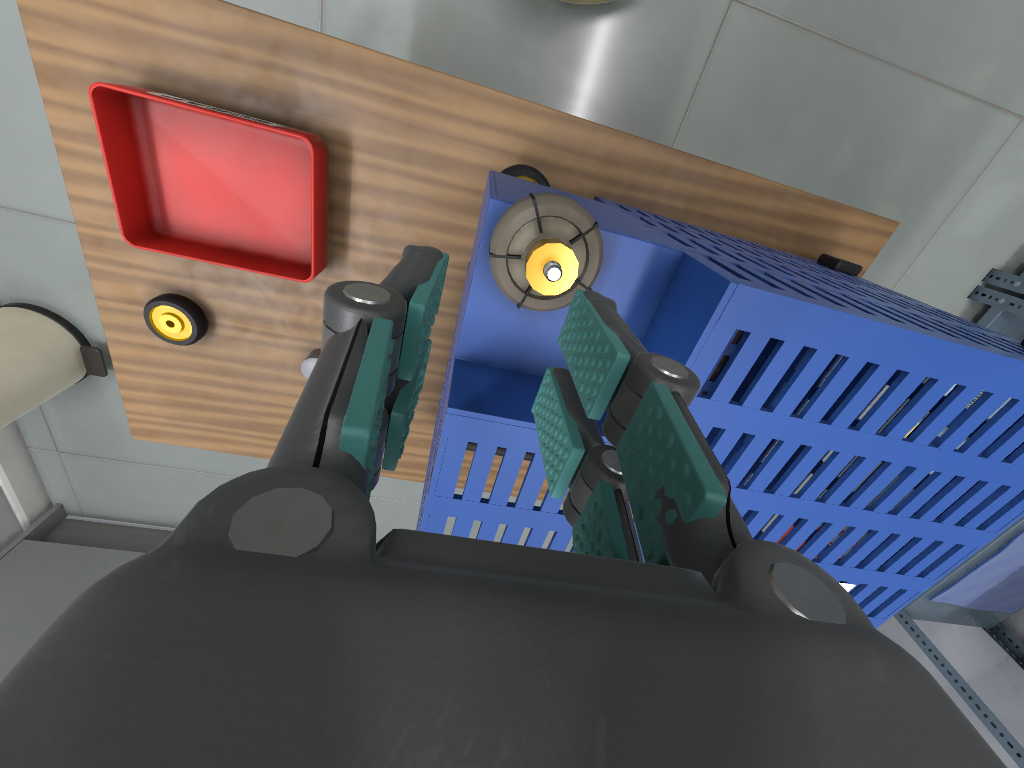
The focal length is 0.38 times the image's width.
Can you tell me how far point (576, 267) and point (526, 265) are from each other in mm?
23

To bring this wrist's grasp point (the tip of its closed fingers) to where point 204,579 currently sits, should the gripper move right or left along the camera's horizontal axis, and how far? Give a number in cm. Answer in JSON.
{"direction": "left", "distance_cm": 1.7}

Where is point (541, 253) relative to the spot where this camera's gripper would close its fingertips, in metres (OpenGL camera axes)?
(0.019, 0.053, -0.059)

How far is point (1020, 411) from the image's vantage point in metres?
0.234

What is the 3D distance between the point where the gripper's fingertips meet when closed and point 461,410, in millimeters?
91

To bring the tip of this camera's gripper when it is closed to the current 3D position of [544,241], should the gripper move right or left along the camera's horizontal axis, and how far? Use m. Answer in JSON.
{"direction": "right", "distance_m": 0.020}

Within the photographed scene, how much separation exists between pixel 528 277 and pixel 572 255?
22 mm

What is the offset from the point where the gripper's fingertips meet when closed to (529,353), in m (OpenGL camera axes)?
(0.016, 0.013, -0.131)

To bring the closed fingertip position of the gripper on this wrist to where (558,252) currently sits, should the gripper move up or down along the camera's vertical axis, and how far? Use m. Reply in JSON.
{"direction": "up", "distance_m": 0.054}

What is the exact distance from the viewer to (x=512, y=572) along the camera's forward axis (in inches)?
1.66

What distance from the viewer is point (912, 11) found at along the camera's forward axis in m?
0.874

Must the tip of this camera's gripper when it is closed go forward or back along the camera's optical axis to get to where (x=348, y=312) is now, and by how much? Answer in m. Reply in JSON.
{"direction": "back", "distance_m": 0.053}

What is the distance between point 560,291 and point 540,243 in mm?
24

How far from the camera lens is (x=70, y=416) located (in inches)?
51.21

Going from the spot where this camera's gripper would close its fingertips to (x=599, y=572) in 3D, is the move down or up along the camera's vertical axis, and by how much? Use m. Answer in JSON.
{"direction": "down", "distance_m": 0.027}

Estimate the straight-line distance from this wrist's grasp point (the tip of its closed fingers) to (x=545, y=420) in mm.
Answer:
28

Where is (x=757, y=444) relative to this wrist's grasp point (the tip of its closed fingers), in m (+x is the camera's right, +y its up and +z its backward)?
(0.147, -0.041, -0.109)

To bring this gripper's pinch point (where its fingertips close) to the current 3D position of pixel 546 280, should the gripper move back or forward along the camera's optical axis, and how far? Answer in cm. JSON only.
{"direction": "forward", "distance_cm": 6.5}

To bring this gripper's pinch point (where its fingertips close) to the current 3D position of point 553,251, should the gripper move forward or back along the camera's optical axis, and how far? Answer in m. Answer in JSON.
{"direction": "forward", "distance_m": 0.058}

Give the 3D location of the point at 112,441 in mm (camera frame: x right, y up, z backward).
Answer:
(-1318, -190, -1359)
